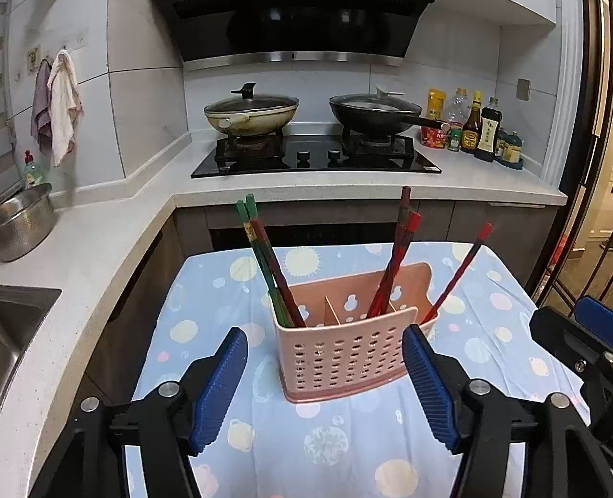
Query: Say how much deeper the spot at pixel (357, 47) sits than the spot at pixel (120, 183). Use cm. Return JSON.
Result: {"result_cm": 25.7}
